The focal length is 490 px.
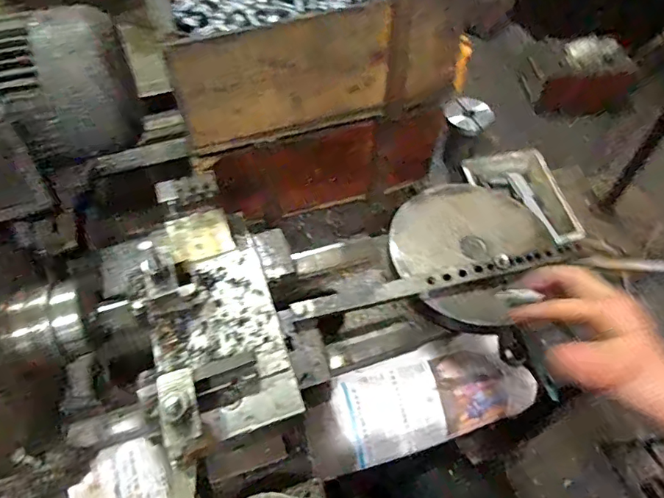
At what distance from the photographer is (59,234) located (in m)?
0.63

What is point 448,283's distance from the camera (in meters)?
0.53

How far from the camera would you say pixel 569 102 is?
6.450 feet

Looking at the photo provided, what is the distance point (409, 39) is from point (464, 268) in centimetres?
27.4

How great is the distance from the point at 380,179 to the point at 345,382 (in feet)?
1.05

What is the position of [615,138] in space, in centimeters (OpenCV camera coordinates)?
(106.5, -41.7, 188.4)

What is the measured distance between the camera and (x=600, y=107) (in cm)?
188.1

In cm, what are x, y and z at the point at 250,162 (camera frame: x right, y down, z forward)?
(-12.2, -12.9, 71.6)

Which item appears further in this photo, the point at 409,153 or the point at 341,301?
the point at 409,153

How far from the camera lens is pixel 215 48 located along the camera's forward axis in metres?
0.52

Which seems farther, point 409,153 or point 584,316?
point 409,153

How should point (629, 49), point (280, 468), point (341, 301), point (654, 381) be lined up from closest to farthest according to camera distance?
point (654, 381), point (280, 468), point (341, 301), point (629, 49)

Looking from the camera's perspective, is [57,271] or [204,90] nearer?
[204,90]

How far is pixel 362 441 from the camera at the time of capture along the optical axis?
575 millimetres

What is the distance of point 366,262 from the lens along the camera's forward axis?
597 millimetres

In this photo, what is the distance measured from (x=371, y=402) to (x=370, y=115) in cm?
35.7

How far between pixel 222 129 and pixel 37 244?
0.29 meters

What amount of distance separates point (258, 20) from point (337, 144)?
22.3 cm

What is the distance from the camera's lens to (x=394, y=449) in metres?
0.59

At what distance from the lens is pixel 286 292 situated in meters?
0.59

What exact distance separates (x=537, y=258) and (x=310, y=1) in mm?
397

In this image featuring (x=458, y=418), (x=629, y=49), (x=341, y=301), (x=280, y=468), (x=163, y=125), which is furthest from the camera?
(x=629, y=49)

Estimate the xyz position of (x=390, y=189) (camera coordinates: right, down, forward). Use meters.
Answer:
(0.091, -0.094, 0.771)
